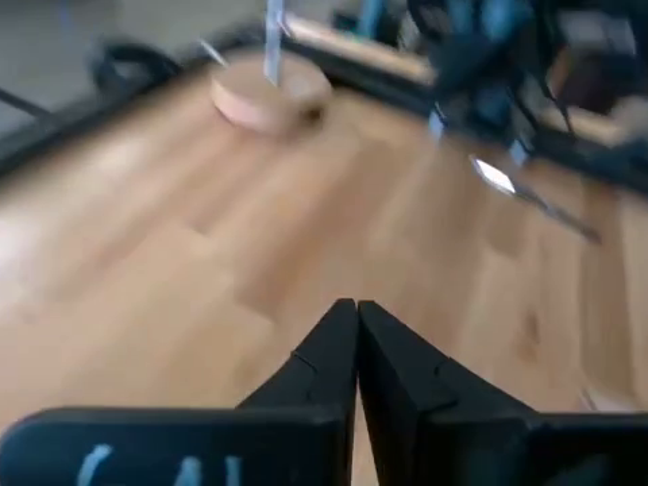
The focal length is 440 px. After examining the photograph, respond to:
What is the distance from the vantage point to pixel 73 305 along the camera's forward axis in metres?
0.308

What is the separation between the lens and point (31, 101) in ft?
7.168

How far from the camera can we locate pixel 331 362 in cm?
7.1

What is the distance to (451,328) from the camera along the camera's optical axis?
0.339 m

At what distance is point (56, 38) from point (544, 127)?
3110mm

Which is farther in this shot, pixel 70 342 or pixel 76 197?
pixel 76 197

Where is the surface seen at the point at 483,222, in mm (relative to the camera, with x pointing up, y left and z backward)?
(21, -162, -443)

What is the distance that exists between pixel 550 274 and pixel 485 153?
20.0 cm

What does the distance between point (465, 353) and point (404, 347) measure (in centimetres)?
27.1

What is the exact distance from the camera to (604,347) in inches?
13.69

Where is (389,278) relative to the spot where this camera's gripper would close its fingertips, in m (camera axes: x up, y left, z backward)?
(-0.010, -0.045, -0.259)

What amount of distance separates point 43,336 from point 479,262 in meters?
0.349

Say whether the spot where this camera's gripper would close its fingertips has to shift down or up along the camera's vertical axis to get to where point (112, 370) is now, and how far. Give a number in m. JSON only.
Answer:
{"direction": "down", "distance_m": 0.062}

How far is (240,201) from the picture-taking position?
413 millimetres

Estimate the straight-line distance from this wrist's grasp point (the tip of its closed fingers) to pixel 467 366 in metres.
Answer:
0.239

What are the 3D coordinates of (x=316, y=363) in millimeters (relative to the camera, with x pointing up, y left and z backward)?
(-19, 1, -70)

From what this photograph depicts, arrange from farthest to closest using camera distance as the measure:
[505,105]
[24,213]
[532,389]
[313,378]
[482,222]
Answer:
[505,105]
[482,222]
[24,213]
[532,389]
[313,378]

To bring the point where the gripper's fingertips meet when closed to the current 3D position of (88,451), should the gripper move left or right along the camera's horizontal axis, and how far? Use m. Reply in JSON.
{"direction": "left", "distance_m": 0.029}

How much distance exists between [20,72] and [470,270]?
111.66 inches

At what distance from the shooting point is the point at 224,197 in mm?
415

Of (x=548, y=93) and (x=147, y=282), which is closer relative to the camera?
(x=147, y=282)

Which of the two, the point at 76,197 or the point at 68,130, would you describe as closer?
the point at 76,197

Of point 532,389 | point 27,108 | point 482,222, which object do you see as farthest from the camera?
point 27,108

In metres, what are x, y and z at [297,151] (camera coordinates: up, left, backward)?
(0.101, 0.029, -0.488)

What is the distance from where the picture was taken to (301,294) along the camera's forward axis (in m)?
0.343

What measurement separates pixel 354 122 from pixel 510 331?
0.324 metres

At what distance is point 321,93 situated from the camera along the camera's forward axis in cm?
53.0
